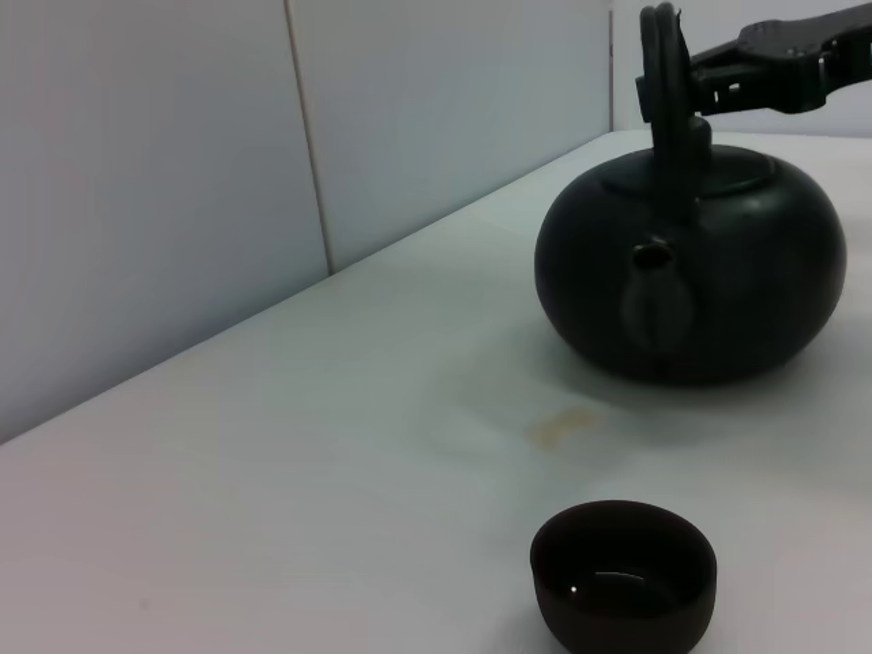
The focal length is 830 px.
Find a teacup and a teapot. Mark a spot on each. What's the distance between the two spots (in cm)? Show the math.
Teacup: pixel (623, 574), depth: about 26.3 cm
Teapot: pixel (688, 266), depth: about 32.5 cm
Offset in the image plane: about 10.9 cm
Depth offset = 32.5 - 26.3 = 6.2 cm
Distance = sqrt(offset in the image plane^2 + depth offset^2) = sqrt(10.9^2 + 6.2^2) = 12.5 cm
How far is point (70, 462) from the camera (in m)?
0.37
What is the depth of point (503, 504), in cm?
30.6
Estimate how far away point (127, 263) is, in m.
0.43
